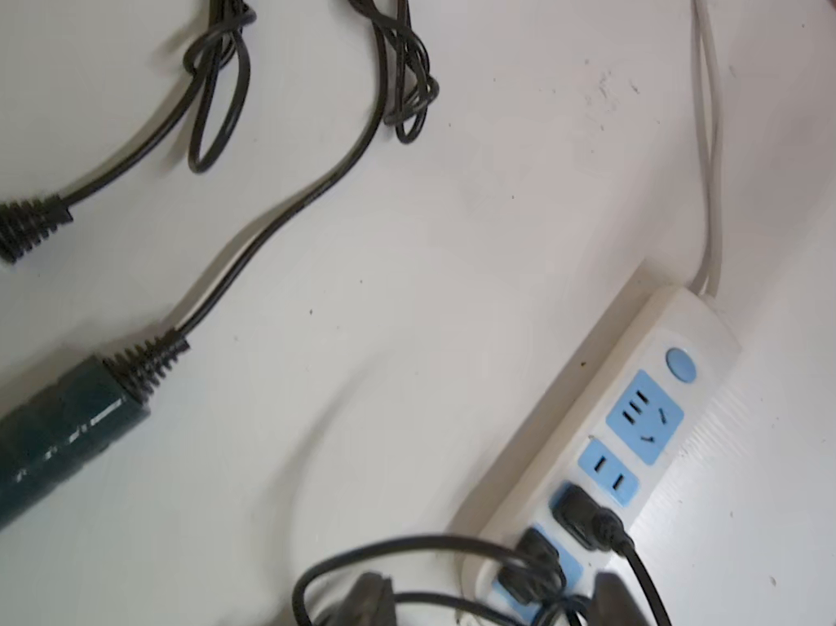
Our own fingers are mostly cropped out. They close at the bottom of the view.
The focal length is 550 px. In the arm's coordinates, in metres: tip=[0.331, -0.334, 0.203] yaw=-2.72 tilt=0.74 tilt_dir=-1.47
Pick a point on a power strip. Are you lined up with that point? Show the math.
Power strip: at (610, 451)
Spot straight below the gripper: (388, 488)
Gap right in the picture ≈ 0.105 m
Gap up in the picture ≈ 0.016 m
Picture right, in the arm's axes = (cos(yaw), sin(yaw)) = (cos(-2.72), sin(-2.72)) = (-0.912, -0.409)
Picture up, in the arm's axes = (-sin(yaw), cos(yaw)) = (0.409, -0.912)
Move = gap right * picture right + gap up * picture up = 0.105 * (-0.912, -0.409) + 0.016 * (0.409, -0.912) = (-0.089, -0.058) m
Target = tip + move = (0.331, -0.334) + (-0.089, -0.058) = (0.242, -0.392) m
Distance to move = sqrt((-0.089)^2 + (-0.058)^2) = 0.106 m
Lined up (within 0.02 m)? 0.106 >= 0.02, so no
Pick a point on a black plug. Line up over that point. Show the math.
Black plug: at (594, 526)
Spot straight below the gripper: (388, 488)
Gap right in the picture ≈ 0.083 m
Gap up in the picture ≈ -0.013 m
Picture right, in the arm's axes = (cos(yaw), sin(yaw)) = (cos(-2.72), sin(-2.72)) = (-0.912, -0.409)
Picture up, in the arm's axes = (-sin(yaw), cos(yaw)) = (0.409, -0.912)
Move = gap right * picture right + gap up * picture up = 0.083 * (-0.912, -0.409) + (-0.013) * (0.409, -0.912) = (-0.081, -0.022) m
Target = tip + move = (0.331, -0.334) + (-0.081, -0.022) = (0.250, -0.356) m
Distance to move = sqrt((-0.081)^2 + (-0.022)^2) = 0.084 m
Lined up already (within 0.02 m)? 0.084 >= 0.02, so no
